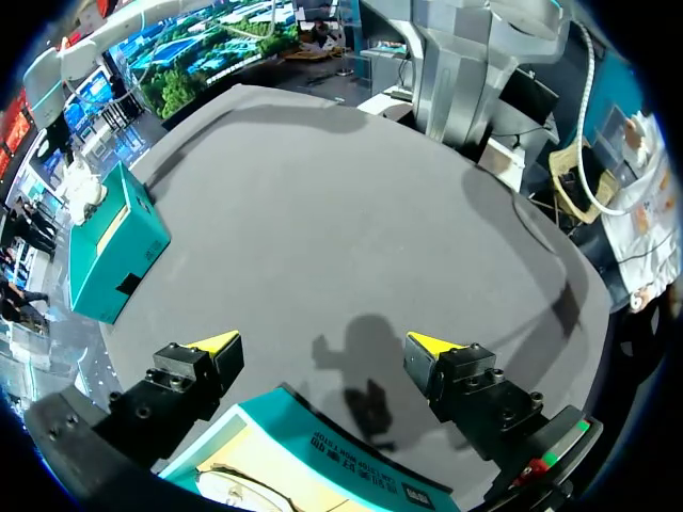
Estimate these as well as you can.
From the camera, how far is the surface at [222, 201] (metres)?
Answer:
0.455m
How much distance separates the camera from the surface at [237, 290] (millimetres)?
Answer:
365mm
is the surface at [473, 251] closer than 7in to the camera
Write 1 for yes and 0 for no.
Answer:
0
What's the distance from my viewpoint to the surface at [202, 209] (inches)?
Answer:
17.8in
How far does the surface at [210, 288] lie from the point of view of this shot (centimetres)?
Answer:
37.1cm
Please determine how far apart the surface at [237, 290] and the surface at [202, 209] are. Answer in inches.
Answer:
9.2in
